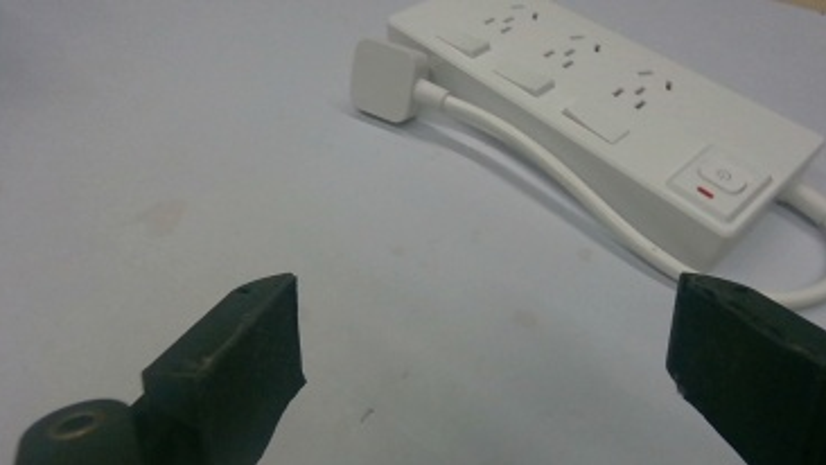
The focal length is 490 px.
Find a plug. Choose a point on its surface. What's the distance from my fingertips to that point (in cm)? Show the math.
Where the fingertips would meet: at (477, 308), depth ≈ 11.2 cm
Plug: at (389, 62), depth ≈ 23.8 cm
Forward = object depth - fingertip depth = 23.8 - 11.2 = 12.6 cm
Right of the fingertips ≈ -3.3 cm
Down from the fingertips ≈ -11.1 cm
Total distance = sqrt(forward^2 + right^2 + down^2) = sqrt(12.6^2 + (-3.3)^2 + (-11.1)^2) = 17.1 cm
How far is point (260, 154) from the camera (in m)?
0.245
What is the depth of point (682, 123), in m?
0.219
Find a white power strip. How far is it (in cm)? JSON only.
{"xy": [648, 138], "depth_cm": 21.3}
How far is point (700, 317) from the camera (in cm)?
8.6
